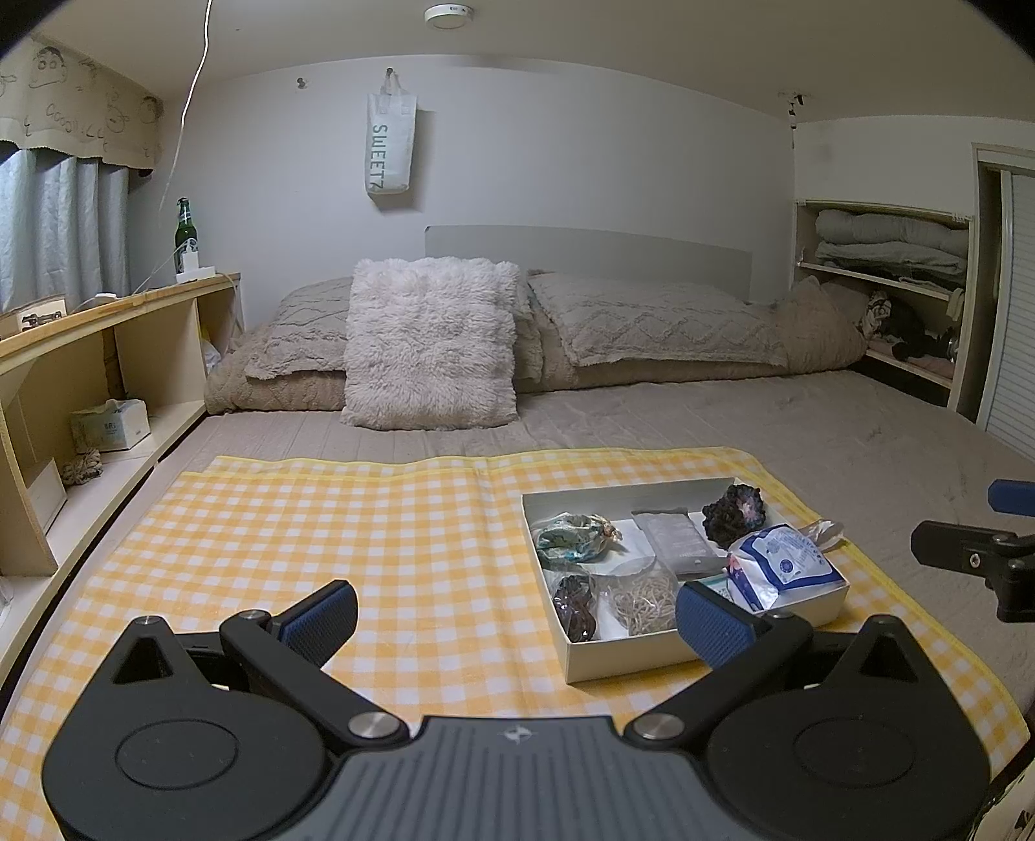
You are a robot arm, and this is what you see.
- The fluffy cushion at x=429, y=328, the grey pouch: which is bigger in real life?
= fluffy cushion
- In the picture, does the path from the fluffy cushion at x=429, y=328 to the grey pouch go down or up?
= down
- In terms of the image's left and right, which way does the grey pouch go to reach the tissue box at x=116, y=424?
= left
- Which horizontal direction in the frame leads the tissue box at x=116, y=424 to the fluffy cushion at x=429, y=328?
= right
